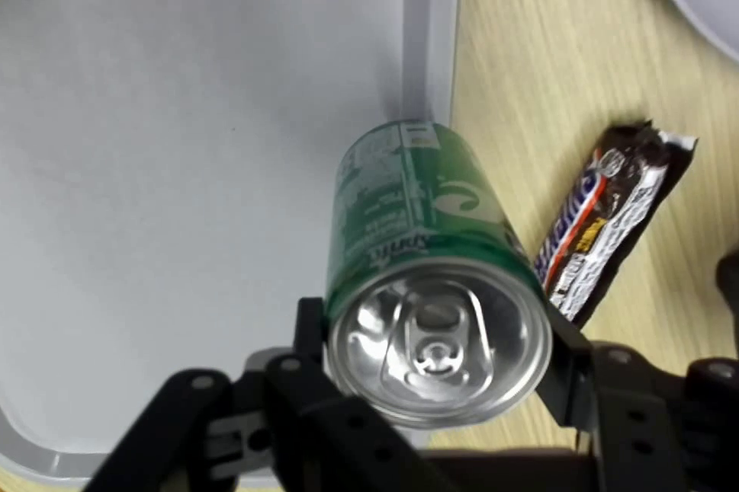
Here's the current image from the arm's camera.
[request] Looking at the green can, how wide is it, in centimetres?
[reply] Approximately 5.3 cm.
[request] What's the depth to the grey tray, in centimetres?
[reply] Approximately 28.3 cm.
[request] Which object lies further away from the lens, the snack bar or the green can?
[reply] The snack bar.
